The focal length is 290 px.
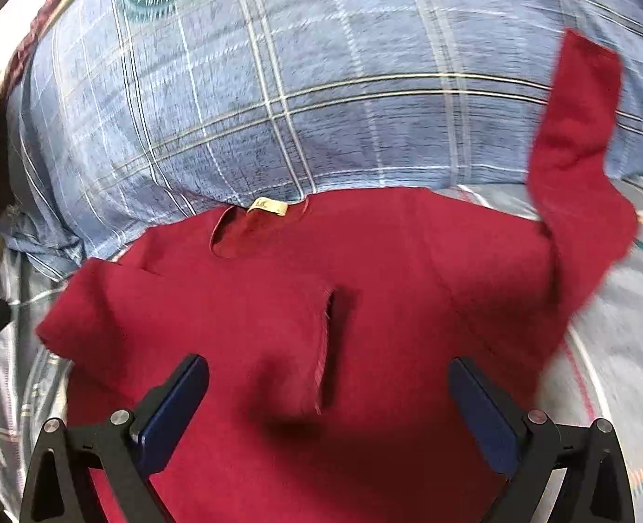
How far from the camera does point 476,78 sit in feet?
0.580

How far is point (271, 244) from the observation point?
23.7 cm

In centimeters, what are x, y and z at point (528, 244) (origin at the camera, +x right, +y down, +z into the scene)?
(15.0, -1.4, 16.8)

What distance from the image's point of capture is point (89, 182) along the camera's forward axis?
10.83 inches

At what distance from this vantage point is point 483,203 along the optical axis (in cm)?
22.9

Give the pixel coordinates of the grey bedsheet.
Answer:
(622, 396)

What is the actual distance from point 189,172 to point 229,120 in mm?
69

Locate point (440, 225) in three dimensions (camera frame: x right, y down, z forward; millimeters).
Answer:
(91, -28, 203)

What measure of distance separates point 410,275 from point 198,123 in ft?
0.762

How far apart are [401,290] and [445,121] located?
149 mm

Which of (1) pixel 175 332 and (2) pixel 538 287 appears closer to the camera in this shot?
(2) pixel 538 287

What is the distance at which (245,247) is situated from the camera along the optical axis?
0.807ft

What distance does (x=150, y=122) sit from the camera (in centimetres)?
23.4

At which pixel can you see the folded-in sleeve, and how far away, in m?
(190,308), 0.202 m

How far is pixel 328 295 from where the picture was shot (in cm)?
17.9

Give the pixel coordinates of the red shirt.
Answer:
(367, 326)

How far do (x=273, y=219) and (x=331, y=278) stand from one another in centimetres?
10.0

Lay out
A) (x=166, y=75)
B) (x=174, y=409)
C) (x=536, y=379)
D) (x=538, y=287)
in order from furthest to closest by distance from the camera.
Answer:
(x=166, y=75)
(x=538, y=287)
(x=536, y=379)
(x=174, y=409)

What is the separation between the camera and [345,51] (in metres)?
0.189

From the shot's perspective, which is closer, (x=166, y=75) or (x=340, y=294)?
(x=340, y=294)
